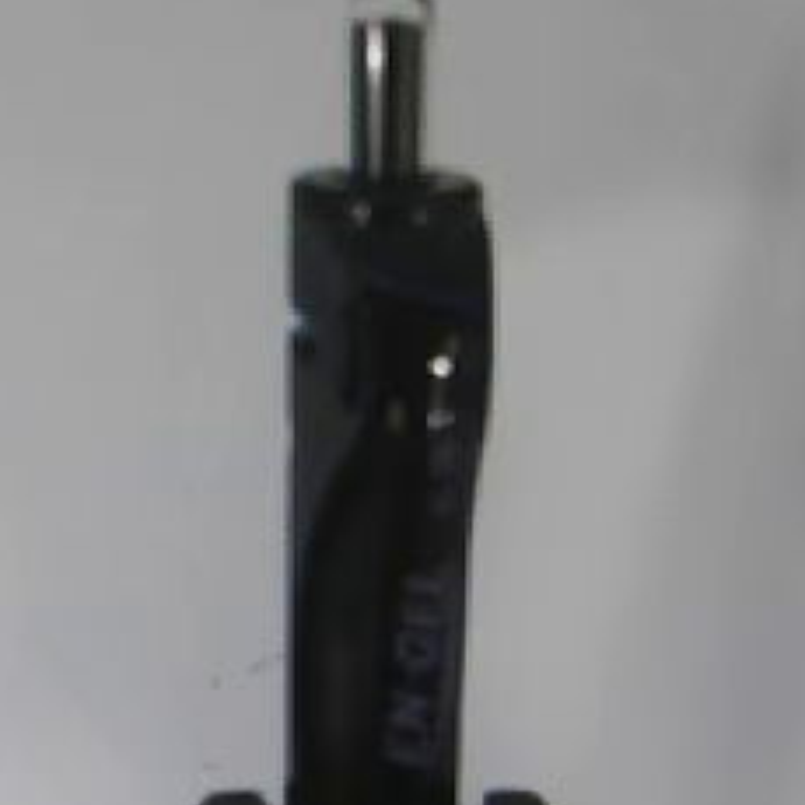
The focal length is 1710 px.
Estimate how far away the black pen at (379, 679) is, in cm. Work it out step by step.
True span ≈ 1.0 cm
Opposite edges: (290, 678), (458, 680)
Apparent span = √((458 - 290)² + (680 - 678)²) = 168 px
Distance from the camera = focal length × true span / apparent span = 1710 × 1.0 / 168 = 10.2 cm
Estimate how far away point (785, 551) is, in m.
0.222
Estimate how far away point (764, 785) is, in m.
0.224
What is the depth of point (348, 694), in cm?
10.4
